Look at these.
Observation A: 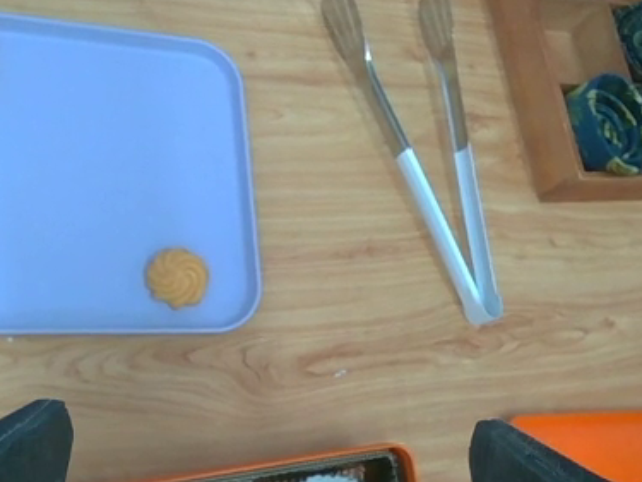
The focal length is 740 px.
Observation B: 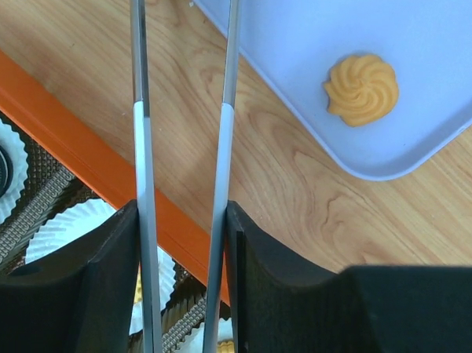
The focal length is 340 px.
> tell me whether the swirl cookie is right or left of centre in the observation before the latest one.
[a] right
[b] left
b
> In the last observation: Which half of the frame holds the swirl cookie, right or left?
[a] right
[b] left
a
